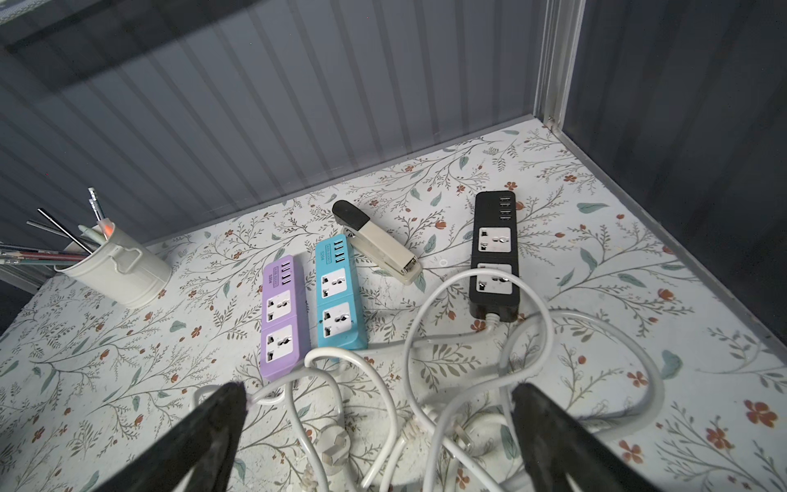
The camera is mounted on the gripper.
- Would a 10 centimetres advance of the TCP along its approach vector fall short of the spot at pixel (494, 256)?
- Yes
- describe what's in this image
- Three power strips in purple, blue and black lie with their white cables on a floral-patterned surface, near a stapler and a tipped white container of pens, with dark gripper fingers at the bottom edge.
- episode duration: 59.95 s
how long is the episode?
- 59.95 s
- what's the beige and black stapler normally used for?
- fastening sheets of paper together
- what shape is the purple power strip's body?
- long rounded rectangle
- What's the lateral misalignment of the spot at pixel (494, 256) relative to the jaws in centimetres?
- Right: 12.4 centimetres
